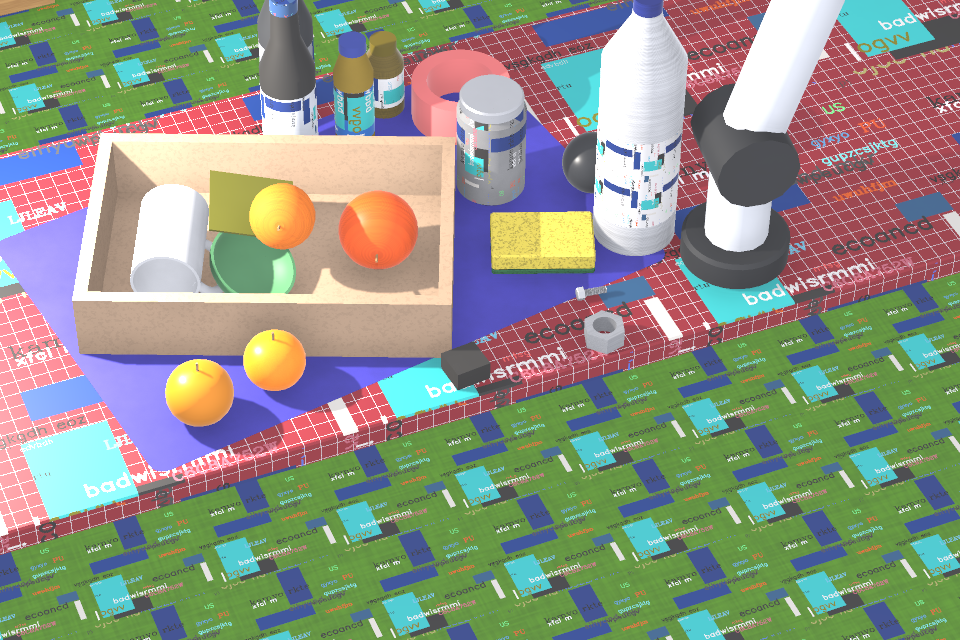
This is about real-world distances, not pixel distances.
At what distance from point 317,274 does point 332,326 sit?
0.419 ft

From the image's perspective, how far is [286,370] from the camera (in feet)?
8.595

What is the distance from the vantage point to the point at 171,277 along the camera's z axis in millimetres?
2744

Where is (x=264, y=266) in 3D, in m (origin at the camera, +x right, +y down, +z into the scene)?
(-0.226, -0.056, 2.768)

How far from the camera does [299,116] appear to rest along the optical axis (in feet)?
9.263

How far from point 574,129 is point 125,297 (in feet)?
1.927

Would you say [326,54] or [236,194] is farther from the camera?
[326,54]

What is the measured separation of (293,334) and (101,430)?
0.710ft

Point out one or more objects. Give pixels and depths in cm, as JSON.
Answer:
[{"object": "bolt", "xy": [589, 292], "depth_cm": 275.1}]

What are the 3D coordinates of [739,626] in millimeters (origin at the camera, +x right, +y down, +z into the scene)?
(319, 377, 3242)

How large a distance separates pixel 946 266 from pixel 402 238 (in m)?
0.584

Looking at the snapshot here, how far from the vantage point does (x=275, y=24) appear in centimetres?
275.6

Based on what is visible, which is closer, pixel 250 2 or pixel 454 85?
pixel 454 85

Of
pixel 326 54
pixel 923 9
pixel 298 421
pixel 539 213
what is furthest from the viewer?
pixel 326 54

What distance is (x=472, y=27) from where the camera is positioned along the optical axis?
4094 millimetres

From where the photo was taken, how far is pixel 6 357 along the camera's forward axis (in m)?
2.687

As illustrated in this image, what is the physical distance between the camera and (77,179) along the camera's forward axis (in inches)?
113.59

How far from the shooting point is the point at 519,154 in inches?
111.06
